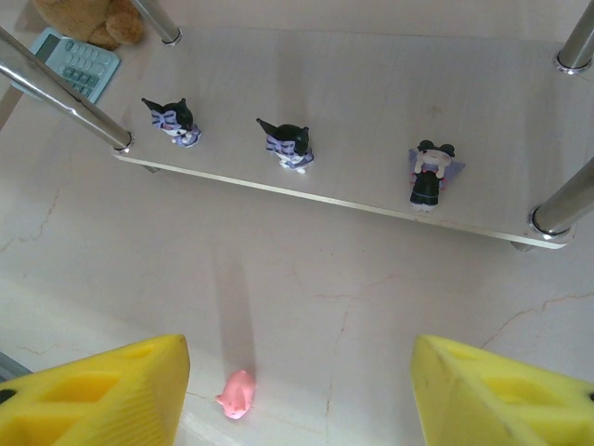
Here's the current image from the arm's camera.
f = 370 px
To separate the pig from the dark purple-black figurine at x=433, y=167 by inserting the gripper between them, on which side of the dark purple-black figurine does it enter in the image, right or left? Left.
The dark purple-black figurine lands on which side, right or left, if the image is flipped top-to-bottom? Right.
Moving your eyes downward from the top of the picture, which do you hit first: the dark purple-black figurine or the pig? The dark purple-black figurine.
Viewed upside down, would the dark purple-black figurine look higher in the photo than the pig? No.
